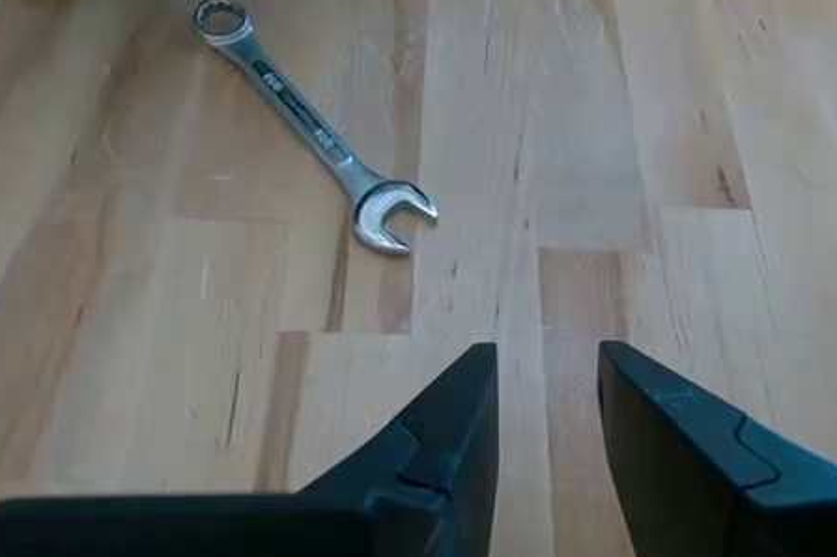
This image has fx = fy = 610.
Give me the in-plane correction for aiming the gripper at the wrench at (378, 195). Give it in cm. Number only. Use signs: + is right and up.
-5.3, +0.1
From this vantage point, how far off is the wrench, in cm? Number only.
22.1
